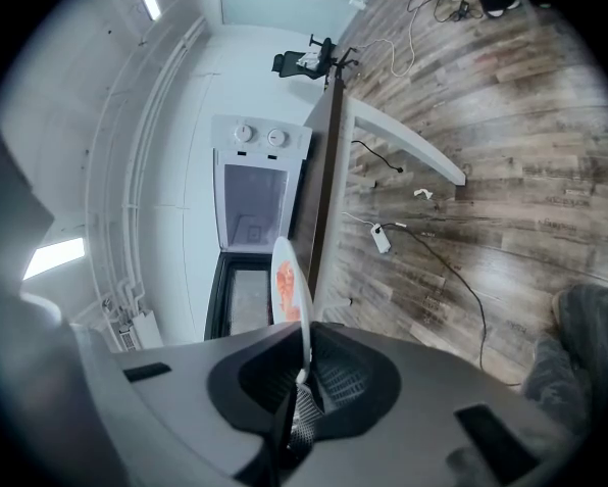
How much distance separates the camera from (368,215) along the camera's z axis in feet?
3.99

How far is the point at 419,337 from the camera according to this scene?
67.3 cm

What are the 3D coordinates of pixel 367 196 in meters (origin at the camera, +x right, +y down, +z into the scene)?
(0.549, -0.407, 1.237)

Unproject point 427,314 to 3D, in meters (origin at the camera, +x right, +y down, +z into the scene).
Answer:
(0.677, 0.392, 0.656)

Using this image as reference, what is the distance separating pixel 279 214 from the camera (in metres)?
0.50

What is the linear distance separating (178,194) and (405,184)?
283.6 cm

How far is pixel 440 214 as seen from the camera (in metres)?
0.64

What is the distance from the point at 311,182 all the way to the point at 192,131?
2.76 meters

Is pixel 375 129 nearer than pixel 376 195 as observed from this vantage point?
Yes

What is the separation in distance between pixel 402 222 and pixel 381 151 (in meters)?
0.63

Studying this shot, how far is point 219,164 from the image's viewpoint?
1.128ft

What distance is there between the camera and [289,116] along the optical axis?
6.699 feet

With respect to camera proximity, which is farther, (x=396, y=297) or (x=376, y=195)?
(x=376, y=195)

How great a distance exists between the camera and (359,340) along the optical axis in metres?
0.07

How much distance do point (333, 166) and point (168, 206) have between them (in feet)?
9.00

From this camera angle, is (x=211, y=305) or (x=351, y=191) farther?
(x=351, y=191)

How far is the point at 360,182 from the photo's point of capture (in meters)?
1.10

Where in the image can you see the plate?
(291, 284)
